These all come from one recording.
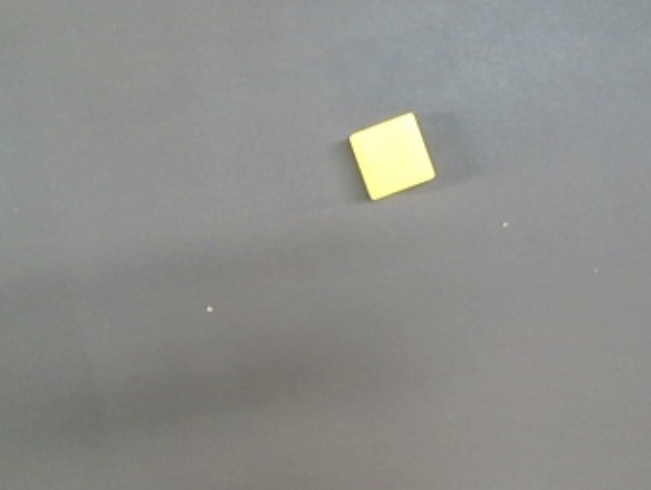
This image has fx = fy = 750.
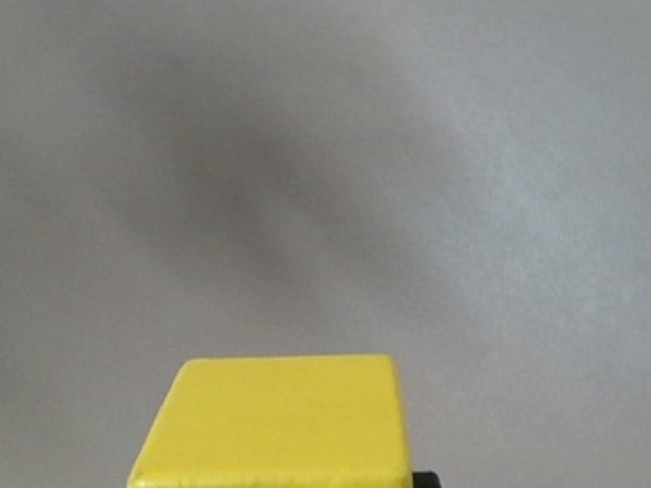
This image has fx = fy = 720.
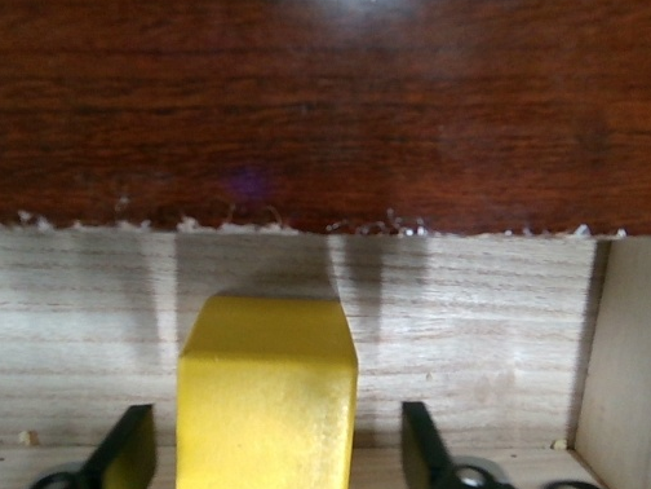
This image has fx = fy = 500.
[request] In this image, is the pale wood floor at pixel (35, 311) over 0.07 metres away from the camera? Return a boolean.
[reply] True
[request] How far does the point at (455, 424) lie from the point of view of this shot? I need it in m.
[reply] 0.198
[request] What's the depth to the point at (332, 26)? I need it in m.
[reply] 0.083
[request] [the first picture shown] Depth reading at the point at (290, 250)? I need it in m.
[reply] 0.596
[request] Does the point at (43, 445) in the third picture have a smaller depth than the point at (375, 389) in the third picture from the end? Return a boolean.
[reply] True
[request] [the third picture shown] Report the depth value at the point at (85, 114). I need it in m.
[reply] 0.083
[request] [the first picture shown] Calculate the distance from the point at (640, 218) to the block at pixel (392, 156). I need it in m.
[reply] 0.205
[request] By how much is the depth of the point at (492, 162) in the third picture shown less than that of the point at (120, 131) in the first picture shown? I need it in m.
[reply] 0.504
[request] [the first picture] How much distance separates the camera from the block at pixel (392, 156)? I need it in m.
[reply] 0.534
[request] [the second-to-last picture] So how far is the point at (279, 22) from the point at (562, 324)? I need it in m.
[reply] 0.187
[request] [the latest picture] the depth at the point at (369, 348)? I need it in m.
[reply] 0.189
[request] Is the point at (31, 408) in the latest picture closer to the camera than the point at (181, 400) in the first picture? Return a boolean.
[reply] True
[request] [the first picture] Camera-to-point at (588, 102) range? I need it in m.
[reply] 0.559
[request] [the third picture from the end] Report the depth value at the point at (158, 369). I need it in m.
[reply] 0.619
